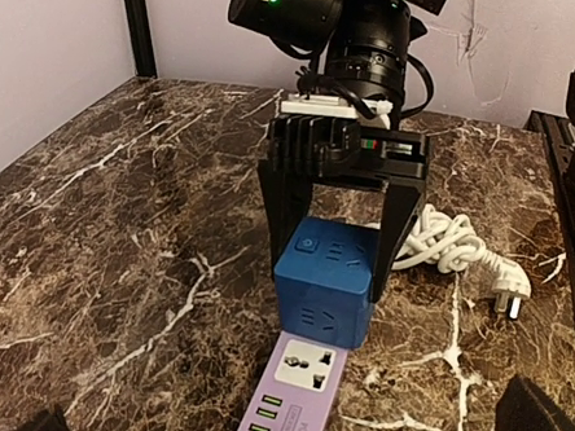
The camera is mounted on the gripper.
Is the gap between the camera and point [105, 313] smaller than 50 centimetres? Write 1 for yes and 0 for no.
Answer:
1
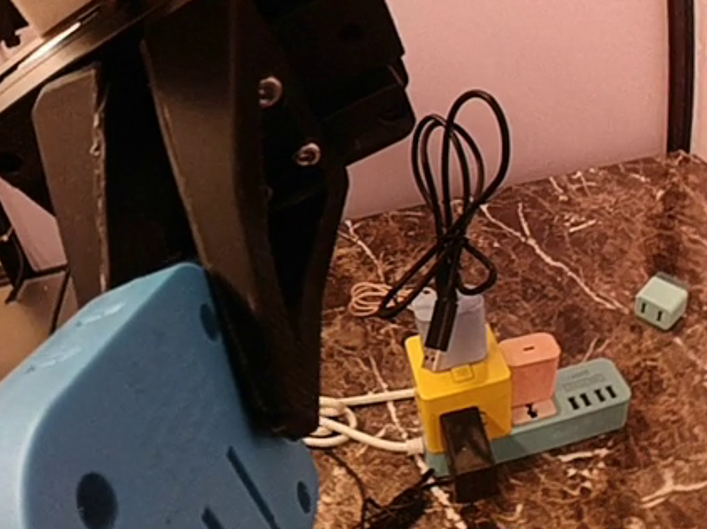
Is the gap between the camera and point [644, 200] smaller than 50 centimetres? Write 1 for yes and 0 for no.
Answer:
0
